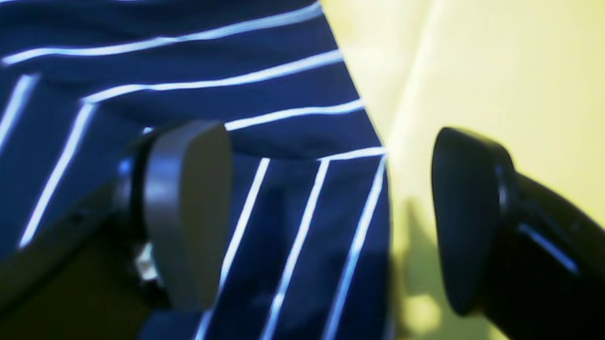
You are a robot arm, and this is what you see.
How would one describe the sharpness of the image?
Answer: The image is soft overall, with the gripper fingers and the left side noticeably blurred.
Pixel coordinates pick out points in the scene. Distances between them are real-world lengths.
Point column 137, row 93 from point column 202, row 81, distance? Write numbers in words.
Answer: three centimetres
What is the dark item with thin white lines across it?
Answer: A piece of striped fabric
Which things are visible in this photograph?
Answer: The photograph shows two dark gripper fingers, a striped cloth and a yellow surface.
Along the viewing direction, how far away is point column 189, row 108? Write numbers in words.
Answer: twenty-one centimetres
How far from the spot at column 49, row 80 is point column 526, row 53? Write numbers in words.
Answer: twenty-four centimetres
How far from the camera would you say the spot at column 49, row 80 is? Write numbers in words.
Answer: twenty centimetres
